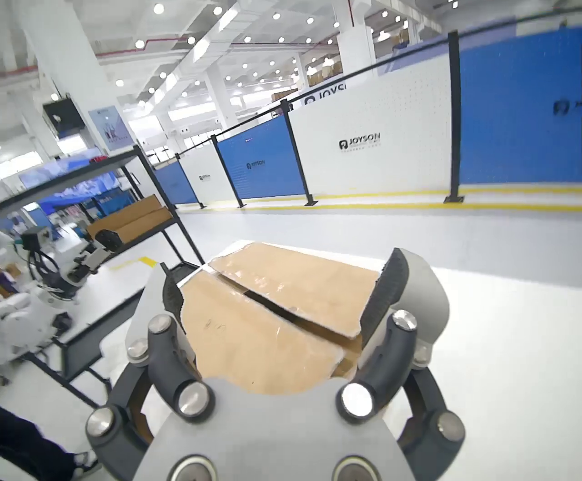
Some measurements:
Which one is farther, camera-wise: the spot at pixel (483, 385) or the black metal rack at (148, 232)? black metal rack at (148, 232)
Please identify which of the box at (254, 319) and the spot at pixel (227, 146) is nearest the camera. box at (254, 319)
Is it the case that the spot at pixel (269, 196) is closer to the camera than the spot at pixel (414, 100)? True or false? False
In three-dimensional space, how far apart are the spot at pixel (279, 341) and the spot at pixel (414, 100)? Use m. Leave out the unit. 2.10
From where the camera stands, is the spot at pixel (457, 85) or the spot at pixel (279, 341) closer? spot at pixel (279, 341)
the depth at the spot at pixel (514, 192)? Use m. Leave out the unit. 1.51
